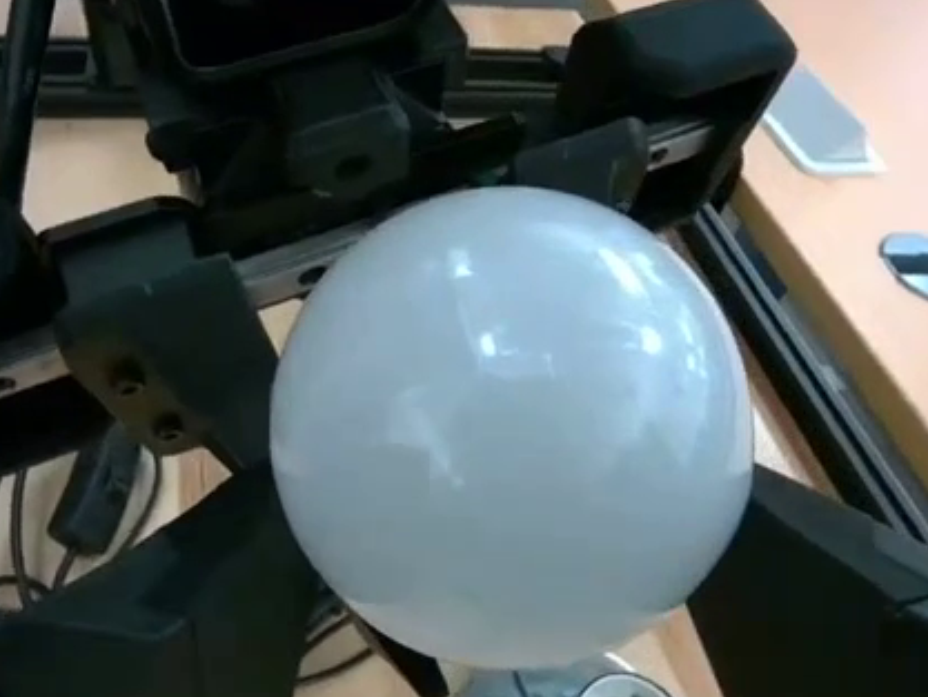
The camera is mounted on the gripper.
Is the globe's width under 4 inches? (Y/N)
Y.
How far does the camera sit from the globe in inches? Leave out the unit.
2.8
